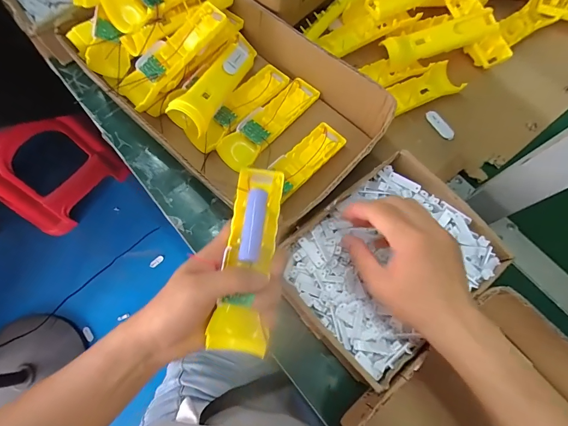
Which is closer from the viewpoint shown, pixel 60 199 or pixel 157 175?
pixel 157 175

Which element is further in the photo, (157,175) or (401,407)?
(157,175)

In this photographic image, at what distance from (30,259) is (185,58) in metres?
1.170

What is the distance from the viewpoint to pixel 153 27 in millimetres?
403

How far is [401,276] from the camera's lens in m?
0.286

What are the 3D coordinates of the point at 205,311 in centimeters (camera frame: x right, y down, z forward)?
(-6.4, 7.9, 26.0)

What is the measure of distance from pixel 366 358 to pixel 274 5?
44.4 centimetres

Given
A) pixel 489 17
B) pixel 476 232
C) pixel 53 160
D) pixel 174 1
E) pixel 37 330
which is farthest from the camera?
pixel 53 160

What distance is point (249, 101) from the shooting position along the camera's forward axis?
1.494 feet

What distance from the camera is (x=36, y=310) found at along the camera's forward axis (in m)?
1.135

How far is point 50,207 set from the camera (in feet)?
3.451

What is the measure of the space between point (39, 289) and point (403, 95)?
1342mm

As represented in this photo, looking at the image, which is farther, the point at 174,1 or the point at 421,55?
the point at 421,55

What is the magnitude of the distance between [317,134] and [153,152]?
0.771ft

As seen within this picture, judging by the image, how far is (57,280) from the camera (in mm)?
1173

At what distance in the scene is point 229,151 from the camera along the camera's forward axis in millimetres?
430

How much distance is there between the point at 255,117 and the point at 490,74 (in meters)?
0.367

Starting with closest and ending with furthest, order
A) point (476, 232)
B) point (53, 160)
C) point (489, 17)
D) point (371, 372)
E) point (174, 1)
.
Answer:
point (371, 372), point (476, 232), point (174, 1), point (489, 17), point (53, 160)

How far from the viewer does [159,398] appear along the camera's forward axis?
19.55 inches

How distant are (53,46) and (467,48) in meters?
0.621

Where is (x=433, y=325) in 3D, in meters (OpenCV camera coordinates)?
(0.120, 0.091, 0.276)

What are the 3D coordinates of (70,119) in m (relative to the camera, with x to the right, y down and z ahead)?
(-0.627, -0.274, 0.922)

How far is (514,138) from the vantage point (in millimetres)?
492
